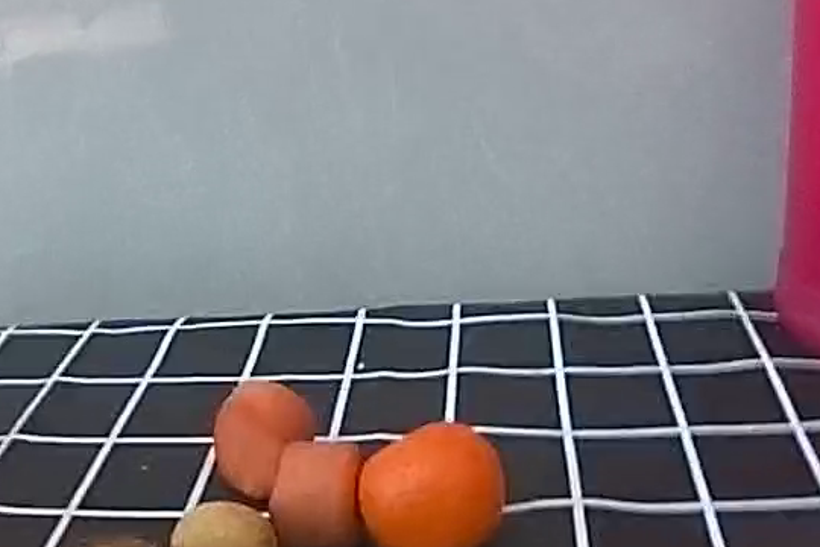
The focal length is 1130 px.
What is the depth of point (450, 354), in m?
0.43
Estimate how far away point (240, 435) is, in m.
0.34
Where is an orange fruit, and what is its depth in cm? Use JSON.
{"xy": [430, 496], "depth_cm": 29.3}
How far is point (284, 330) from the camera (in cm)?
45.7
